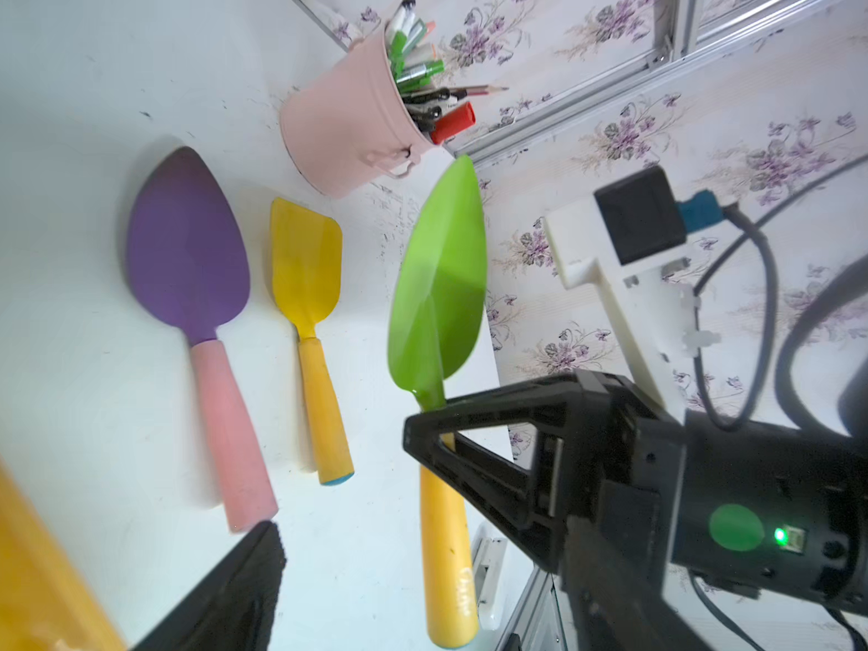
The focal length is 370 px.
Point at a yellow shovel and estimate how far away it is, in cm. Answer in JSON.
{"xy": [306, 234], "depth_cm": 30.2}
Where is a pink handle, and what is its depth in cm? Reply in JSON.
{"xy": [247, 493], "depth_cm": 20.6}
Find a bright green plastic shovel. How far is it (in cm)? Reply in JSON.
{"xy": [440, 294], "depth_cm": 17.3}
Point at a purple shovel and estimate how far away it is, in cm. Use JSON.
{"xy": [188, 269], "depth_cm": 22.9}
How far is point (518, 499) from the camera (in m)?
0.153
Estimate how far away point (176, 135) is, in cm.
24.4
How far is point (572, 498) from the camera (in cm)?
13.4
